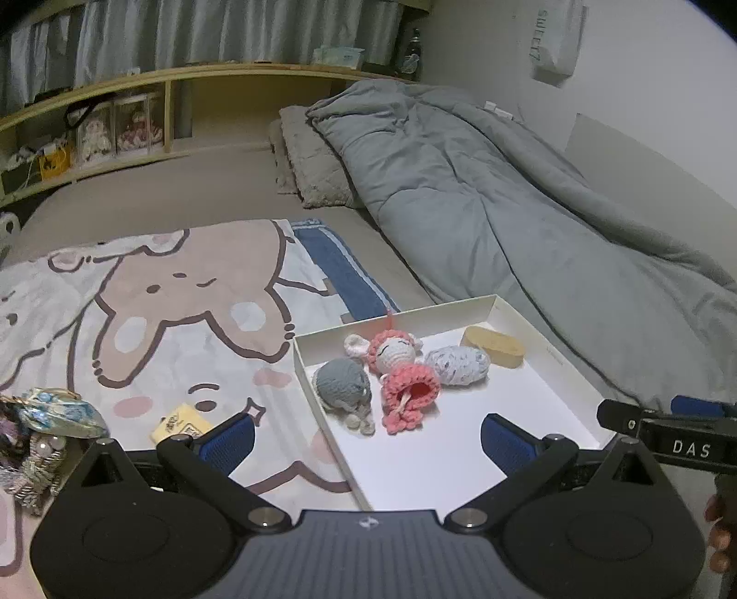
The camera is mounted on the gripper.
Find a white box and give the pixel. [544, 392]
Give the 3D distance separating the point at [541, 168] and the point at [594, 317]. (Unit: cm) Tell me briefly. It comes to 45.0 centimetres.
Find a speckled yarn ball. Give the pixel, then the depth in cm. [457, 365], 38.2 centimetres
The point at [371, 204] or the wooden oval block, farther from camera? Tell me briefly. The point at [371, 204], by depth.
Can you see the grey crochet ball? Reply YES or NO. YES
